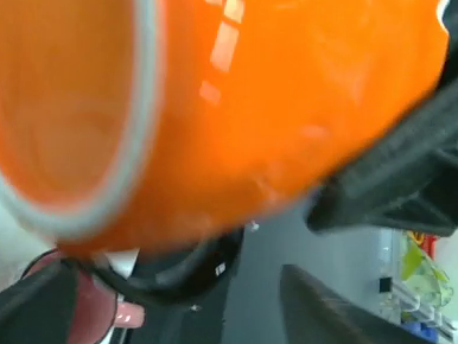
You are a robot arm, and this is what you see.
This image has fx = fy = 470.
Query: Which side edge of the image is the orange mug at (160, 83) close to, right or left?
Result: left
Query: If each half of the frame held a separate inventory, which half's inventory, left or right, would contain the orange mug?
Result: left
